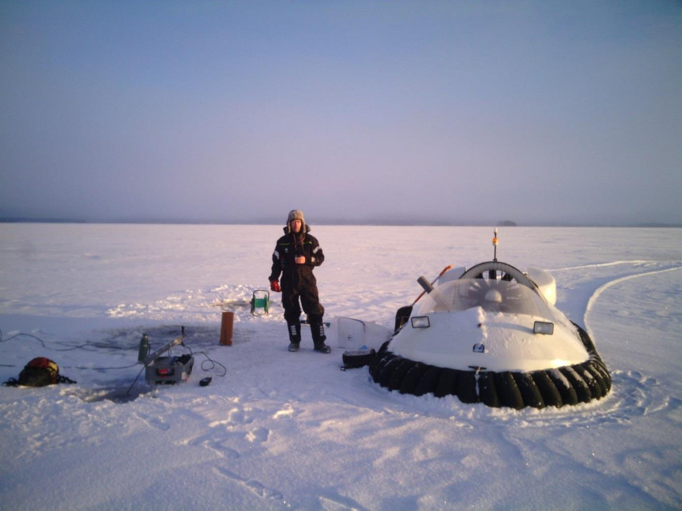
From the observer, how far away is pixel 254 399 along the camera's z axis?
3.70 m

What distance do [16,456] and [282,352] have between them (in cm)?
303

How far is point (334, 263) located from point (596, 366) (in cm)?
1293

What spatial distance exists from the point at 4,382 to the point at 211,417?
2225 mm

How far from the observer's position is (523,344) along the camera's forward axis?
355cm

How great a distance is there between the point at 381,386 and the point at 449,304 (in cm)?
111

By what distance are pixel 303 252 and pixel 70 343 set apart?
10.4 feet

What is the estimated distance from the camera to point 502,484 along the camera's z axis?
2.48 m

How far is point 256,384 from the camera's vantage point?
163 inches

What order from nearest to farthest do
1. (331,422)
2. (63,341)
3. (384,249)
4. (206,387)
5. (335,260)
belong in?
1. (331,422)
2. (206,387)
3. (63,341)
4. (335,260)
5. (384,249)

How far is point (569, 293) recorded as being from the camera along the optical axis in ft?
33.1

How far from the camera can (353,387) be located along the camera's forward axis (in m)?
4.08

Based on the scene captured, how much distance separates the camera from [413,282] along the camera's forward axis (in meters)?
11.8

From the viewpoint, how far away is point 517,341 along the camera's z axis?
11.7 ft

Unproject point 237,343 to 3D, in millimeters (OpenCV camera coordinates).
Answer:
(-1370, 1171, 5711)

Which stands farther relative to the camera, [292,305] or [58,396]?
[292,305]

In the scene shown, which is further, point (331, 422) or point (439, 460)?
point (331, 422)

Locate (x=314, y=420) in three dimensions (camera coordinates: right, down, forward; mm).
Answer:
(-200, 1263, 3279)

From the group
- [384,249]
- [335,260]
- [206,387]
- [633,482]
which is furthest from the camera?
[384,249]

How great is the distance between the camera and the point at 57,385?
3.91m

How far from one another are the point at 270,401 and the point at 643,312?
7.71 metres

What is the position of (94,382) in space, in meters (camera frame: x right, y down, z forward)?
(-2.34, 1.21, 4.08)
